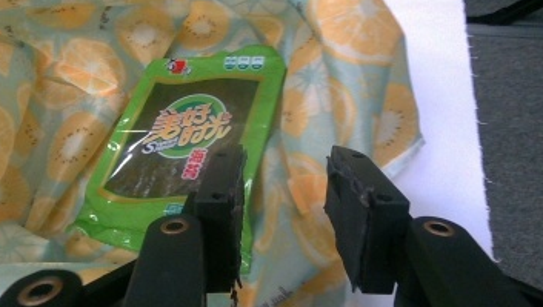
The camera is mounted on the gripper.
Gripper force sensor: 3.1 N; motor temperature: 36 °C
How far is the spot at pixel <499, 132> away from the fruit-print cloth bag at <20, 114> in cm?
Roughly 100.0 centimeters.
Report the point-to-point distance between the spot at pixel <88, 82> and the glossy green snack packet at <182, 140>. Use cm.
About 8.5 centimeters apart.
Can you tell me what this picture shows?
A robot gripper's black fingers are in front of a green snack packet lying on a fruit-patterned cloth.
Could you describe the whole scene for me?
A shiny green packet with a dark middle and Chinese lettering lies on a crumpled cloth printed with orange and kiwi slices. The cloth rests partly on a white surface, with a grey textured area off to the right. Two black gripper fingers reach in from the bottom of the view.
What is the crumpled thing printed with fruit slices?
It's a piece of fruit-patterned fabric, possibly a cloth bag.
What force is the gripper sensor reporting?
The gripper force sensor reads 3.1 N.
